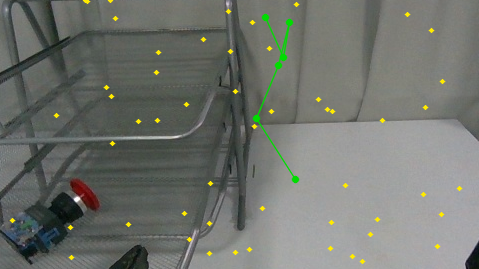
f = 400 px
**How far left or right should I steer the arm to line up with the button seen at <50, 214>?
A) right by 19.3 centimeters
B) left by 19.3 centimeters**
B

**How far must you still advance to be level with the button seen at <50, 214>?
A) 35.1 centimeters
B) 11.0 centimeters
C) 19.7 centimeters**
C

